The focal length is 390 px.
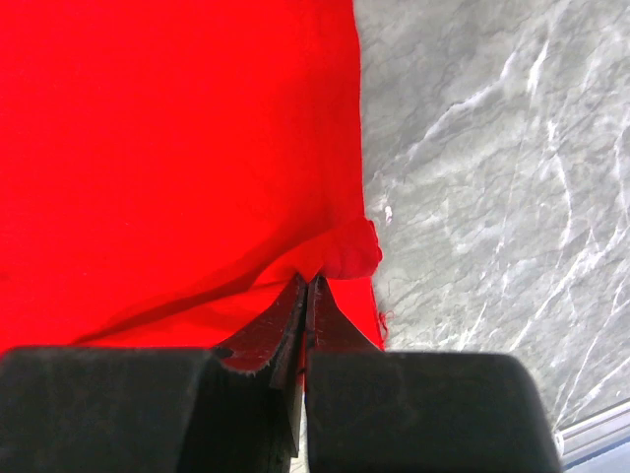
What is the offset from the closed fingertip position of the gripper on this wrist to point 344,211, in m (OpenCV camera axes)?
(0.015, -0.029, 0.025)

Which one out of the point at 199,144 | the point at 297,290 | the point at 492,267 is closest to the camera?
the point at 297,290

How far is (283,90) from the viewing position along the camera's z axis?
0.480 feet

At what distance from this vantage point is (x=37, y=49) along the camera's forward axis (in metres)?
0.121

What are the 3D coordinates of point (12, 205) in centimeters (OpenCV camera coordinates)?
(-11.3, -1.0, 13.9)

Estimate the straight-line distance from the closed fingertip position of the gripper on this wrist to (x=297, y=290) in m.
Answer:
0.028

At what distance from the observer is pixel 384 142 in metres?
0.170

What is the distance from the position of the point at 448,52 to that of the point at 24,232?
0.181 m

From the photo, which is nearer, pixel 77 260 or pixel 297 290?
pixel 297 290

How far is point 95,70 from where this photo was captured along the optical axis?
12.7 cm

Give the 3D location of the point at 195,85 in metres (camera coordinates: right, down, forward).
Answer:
(-0.045, -0.053, 0.138)

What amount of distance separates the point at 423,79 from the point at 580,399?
0.323 metres

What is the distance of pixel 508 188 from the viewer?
0.201 metres

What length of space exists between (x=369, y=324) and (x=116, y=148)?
15.2 centimetres

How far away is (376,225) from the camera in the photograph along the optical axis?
0.624 ft

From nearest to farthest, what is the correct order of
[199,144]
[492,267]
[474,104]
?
[199,144], [474,104], [492,267]

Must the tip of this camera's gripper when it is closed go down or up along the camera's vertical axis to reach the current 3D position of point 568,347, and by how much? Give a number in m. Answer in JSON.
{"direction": "down", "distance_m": 0.066}

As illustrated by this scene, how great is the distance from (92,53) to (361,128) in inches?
3.98

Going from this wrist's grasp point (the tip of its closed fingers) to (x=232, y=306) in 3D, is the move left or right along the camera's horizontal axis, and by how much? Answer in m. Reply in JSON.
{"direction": "left", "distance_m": 0.036}

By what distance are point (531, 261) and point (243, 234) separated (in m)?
0.172

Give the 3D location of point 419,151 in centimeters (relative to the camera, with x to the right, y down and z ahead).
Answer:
(4.4, -3.8, 17.7)

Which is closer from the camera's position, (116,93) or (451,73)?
(116,93)

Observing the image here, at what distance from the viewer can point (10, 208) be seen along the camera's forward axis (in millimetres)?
139

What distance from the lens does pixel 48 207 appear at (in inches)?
5.61

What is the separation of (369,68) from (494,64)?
0.058 metres

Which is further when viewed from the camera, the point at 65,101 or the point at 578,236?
the point at 578,236

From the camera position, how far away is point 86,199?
0.475 ft
